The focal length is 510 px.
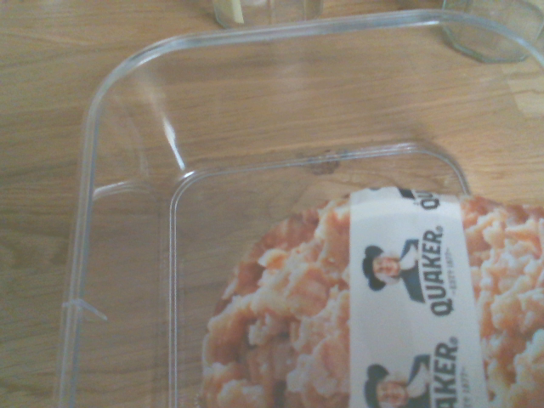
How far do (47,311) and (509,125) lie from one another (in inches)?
11.70

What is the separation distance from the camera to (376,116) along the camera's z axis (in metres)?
0.34

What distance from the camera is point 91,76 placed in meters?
0.37

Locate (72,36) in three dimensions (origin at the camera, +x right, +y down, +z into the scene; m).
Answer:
(-0.152, -0.123, 0.395)

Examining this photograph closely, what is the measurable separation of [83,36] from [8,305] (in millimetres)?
212

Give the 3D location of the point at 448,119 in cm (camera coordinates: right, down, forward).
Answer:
(11.3, -5.2, 33.6)

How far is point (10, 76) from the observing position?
1.234 ft

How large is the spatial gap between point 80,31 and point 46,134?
98 millimetres

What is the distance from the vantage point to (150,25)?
0.40m

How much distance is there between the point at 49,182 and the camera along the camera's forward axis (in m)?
0.33

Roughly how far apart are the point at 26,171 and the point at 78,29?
0.427ft

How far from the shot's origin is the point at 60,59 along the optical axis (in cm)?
38.4

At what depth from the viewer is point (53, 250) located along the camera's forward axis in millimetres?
306

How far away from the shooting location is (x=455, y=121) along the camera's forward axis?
33.5 centimetres

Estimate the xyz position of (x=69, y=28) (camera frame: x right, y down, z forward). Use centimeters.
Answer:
(-15.7, -13.2, 40.0)

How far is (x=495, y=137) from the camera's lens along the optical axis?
327 millimetres

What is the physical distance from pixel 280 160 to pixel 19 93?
0.19m

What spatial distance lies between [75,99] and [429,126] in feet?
0.80
